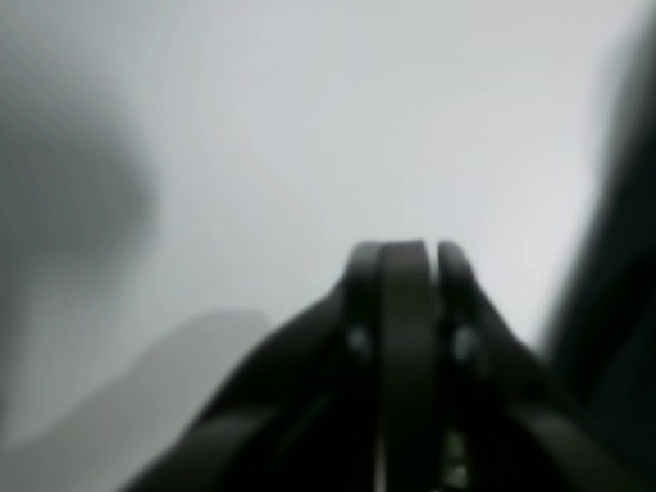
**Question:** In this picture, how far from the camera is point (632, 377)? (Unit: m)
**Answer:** 0.173 m.

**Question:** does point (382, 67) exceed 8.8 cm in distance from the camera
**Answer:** Yes.

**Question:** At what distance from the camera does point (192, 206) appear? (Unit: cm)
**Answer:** 18.0 cm.

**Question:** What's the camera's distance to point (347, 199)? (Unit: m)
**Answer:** 0.178 m.

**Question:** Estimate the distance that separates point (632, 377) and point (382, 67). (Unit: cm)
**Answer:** 10.3 cm.

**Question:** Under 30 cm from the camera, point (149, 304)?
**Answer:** Yes.

